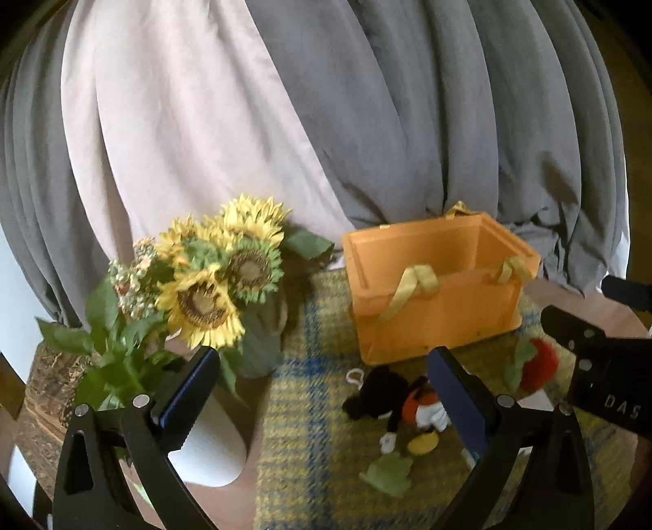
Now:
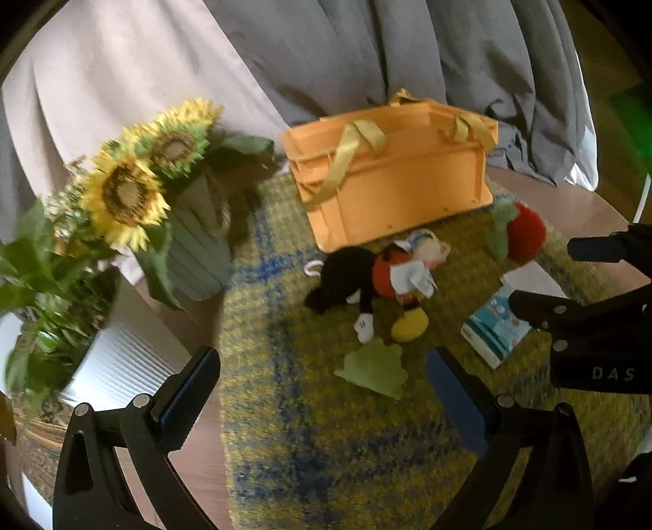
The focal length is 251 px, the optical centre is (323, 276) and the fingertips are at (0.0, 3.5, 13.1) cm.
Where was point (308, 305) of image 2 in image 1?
[345, 409]
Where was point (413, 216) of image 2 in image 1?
[448, 339]
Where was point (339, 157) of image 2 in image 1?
[395, 299]
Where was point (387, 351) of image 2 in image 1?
[401, 462]
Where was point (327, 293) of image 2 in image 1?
[363, 406]
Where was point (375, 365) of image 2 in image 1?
[390, 474]
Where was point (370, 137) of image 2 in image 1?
[425, 283]
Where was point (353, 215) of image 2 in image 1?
[397, 337]
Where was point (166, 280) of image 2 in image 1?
[233, 382]
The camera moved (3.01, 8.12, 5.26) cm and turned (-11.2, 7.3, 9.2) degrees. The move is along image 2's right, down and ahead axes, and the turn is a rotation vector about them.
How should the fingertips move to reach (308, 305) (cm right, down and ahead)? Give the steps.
Match in image 1: (345, 409)
Lens distortion: too large to triangulate
Estimated depth ≈ 27.0 cm
Right of the camera = (x − centre x) × depth ÷ focal length = (308 − 323) × 27.0 ÷ 251 = -1.6 cm
Down from the camera = (y − centre y) × depth ÷ focal length = (305 − 276) × 27.0 ÷ 251 = 3.1 cm
From the fingertips = (right, down, depth) − fingertips = (-1.6, 3.1, 27.0) − (0.0, 3.5, 13.1) = (-1.6, -0.4, 13.9) cm
If I closed now, would that point be between the fingertips? no
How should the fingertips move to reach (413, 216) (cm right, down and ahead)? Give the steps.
Match in image 1: (448, 339)
Lens distortion: too large to triangulate
Estimated depth ≈ 32.6 cm
Right of the camera ≈ 12.7 cm
Down from the camera ≈ -8.4 cm
From the fingertips = (right, down, depth) − fingertips = (12.7, -8.4, 32.6) − (0.0, 3.5, 13.1) = (12.7, -11.9, 19.5) cm
If I closed now, would that point be between the fingertips? no
